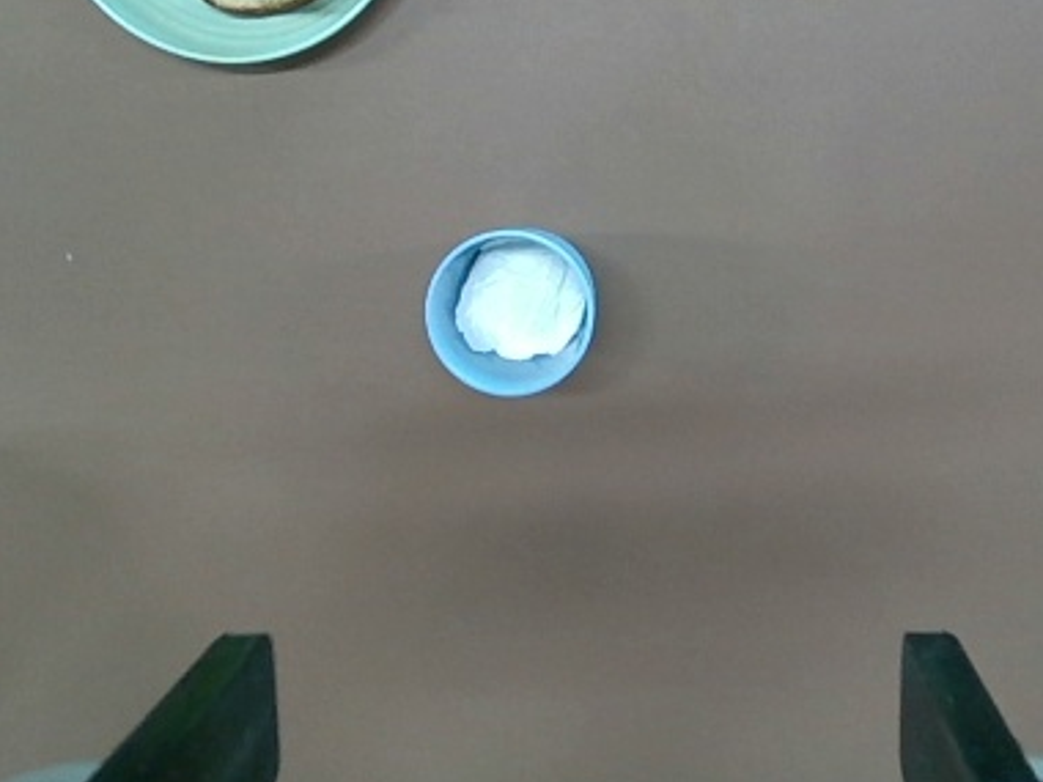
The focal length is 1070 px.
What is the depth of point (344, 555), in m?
0.62
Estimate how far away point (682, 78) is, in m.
0.59
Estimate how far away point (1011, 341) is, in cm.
59.9
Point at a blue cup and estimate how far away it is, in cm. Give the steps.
Pixel: (495, 374)
Edge pixels: (510, 229), (510, 396)
Apparent span = 396 − 229 = 167 px
Physical span ≈ 9.2 cm
Distance = focal length × physical span / apparent span = 1070 × 9.2 / 167 = 58.9 cm
